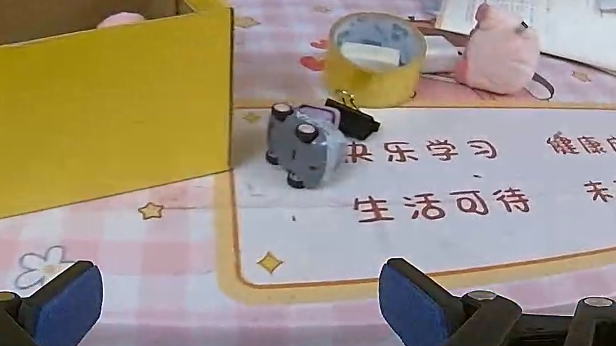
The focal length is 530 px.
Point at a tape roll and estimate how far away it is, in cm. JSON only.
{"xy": [374, 86], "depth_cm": 43.4}
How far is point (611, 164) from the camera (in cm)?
38.6
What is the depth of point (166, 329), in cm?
26.1
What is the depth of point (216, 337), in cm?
26.3
